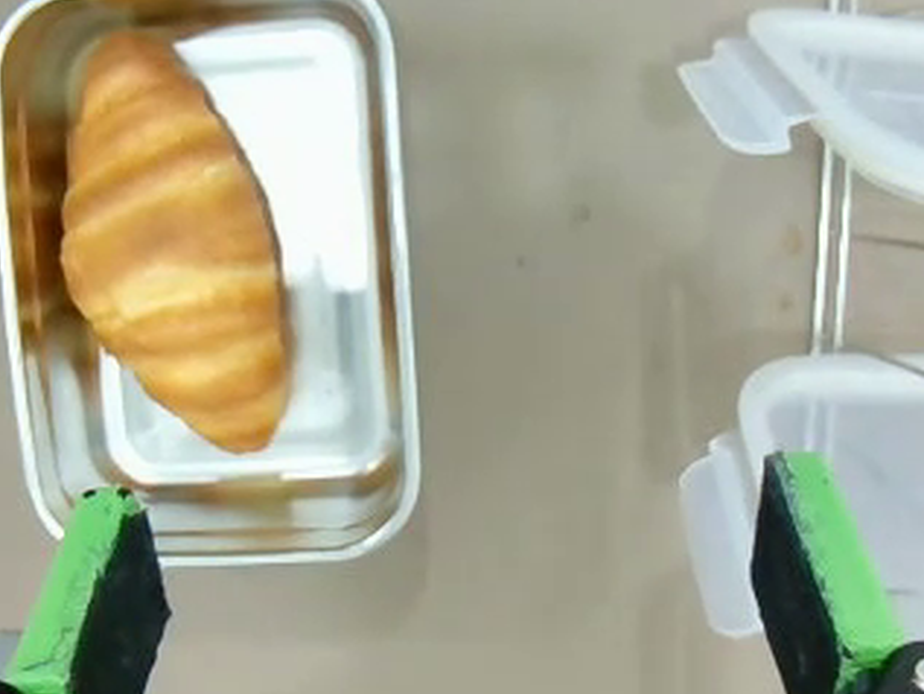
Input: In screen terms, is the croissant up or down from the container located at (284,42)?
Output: down
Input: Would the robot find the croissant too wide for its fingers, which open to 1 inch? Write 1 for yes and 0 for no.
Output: 1
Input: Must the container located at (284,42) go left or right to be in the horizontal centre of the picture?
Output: right
